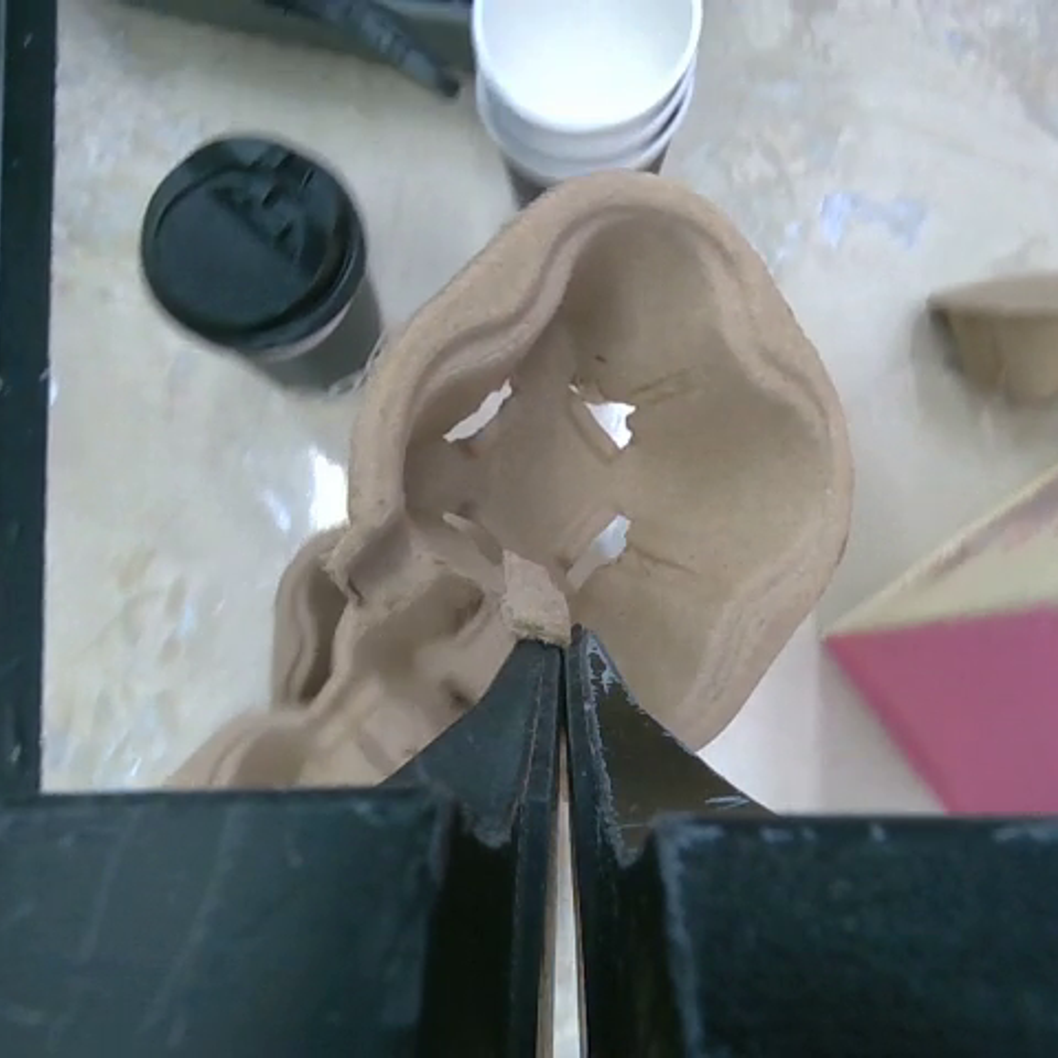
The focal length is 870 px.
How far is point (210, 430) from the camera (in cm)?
44.2
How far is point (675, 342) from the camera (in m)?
0.183
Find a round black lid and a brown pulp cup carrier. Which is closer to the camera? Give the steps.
Round black lid: pixel (254, 236), depth ≈ 33.2 cm
Brown pulp cup carrier: pixel (622, 292), depth ≈ 17.8 cm
Compare the depths: 17.8 < 33.2
Answer: brown pulp cup carrier
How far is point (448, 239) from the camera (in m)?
0.458
